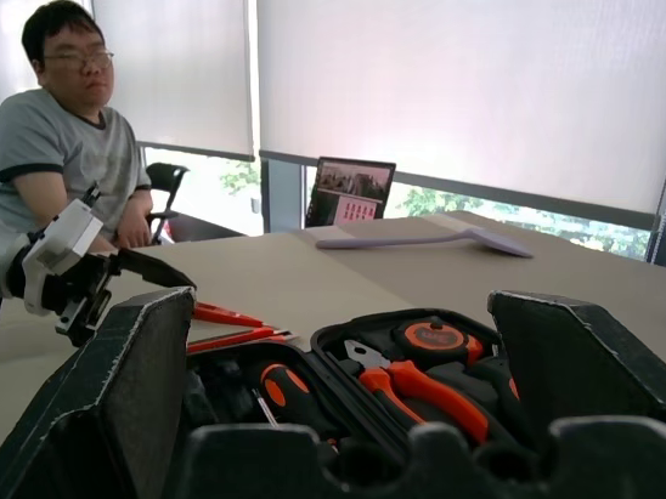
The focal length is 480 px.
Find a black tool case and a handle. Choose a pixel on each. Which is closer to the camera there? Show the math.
Black tool case: at (105, 488), depth ≈ 6.2 cm
Handle: at (288, 397), depth ≈ 30.4 cm
Depths: 6.2 < 30.4
Closer: black tool case
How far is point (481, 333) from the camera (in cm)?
40.5
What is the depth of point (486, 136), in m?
1.06
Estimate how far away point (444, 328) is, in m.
0.40
